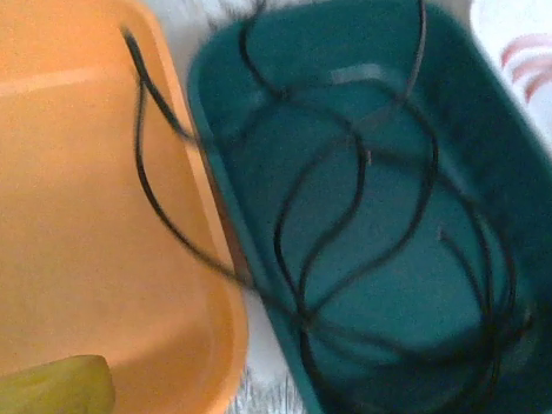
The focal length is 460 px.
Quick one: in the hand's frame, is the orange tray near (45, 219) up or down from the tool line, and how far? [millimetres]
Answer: down by 44 millimetres
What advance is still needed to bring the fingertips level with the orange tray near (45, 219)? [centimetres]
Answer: 15.5 centimetres
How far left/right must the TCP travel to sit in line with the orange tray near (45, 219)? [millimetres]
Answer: left by 161 millimetres
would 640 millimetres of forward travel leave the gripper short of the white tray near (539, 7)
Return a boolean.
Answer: false
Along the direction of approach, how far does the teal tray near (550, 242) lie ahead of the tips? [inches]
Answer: 5.8 inches
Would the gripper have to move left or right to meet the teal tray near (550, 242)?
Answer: right
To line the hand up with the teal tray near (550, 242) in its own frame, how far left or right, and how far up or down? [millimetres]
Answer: right by 117 millimetres / down by 54 millimetres
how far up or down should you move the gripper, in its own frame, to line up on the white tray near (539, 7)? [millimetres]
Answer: up by 59 millimetres
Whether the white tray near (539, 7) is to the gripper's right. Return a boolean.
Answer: true
